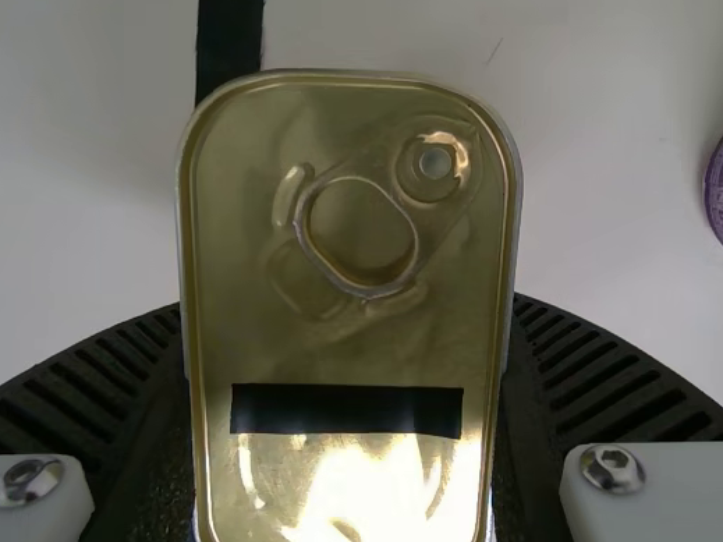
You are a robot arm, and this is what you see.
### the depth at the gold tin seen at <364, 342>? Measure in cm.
8.9

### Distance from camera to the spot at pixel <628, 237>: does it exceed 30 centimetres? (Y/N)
N.

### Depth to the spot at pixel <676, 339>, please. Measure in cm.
19.4

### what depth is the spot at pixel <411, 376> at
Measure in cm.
9.0

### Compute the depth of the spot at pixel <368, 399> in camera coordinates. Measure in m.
0.091

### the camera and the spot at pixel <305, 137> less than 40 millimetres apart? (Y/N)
N.

